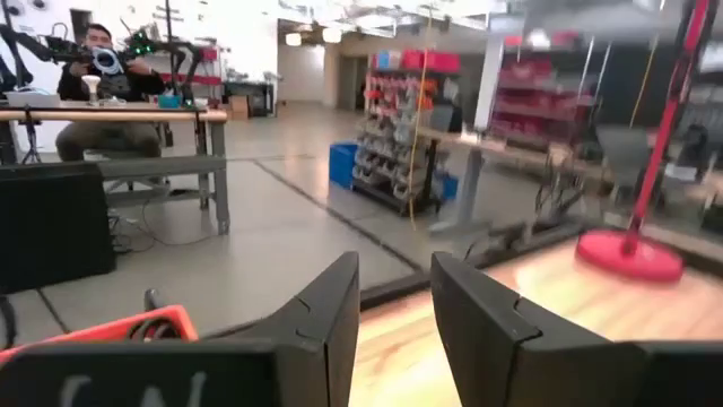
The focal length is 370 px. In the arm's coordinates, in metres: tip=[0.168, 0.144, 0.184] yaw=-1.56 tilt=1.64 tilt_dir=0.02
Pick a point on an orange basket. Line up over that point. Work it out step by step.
Orange basket: at (109, 332)
Where the gripper would land: below the picture
Offset right in the picture ≈ -0.178 m
Offset up in the picture ≈ 0.126 m
Picture right, in the arm's axes = (cos(yaw), sin(yaw)) = (cos(-1.56), sin(-1.56)) = (0.011, -1.000)
Picture up, in the arm's axes = (-sin(yaw), cos(yaw)) = (1.000, 0.011)
Move = offset right × picture right + offset up × picture up = -0.178 × (0.011, -1.000) + 0.126 × (1.000, 0.011) = (0.124, 0.179) m
New position = tip + move = (0.168, 0.144) + (0.124, 0.179) = (0.292, 0.323) m
Distance to move = √(0.124² + 0.179²) = 0.218 m
Lined up before the move (within 0.02 m)? 0.218 ≥ 0.02, so no
